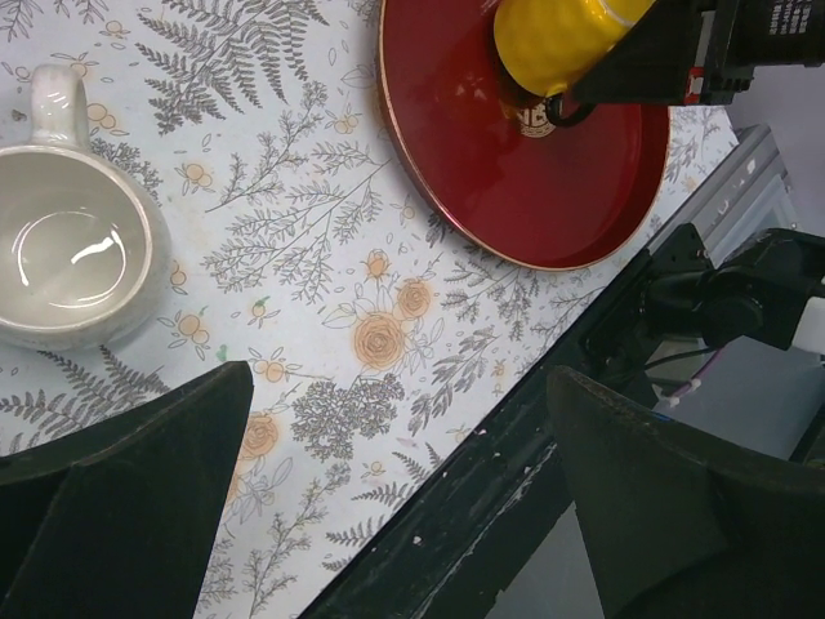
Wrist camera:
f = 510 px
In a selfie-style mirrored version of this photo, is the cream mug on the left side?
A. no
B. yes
A
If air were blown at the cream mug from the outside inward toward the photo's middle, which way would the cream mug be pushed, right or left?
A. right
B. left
A
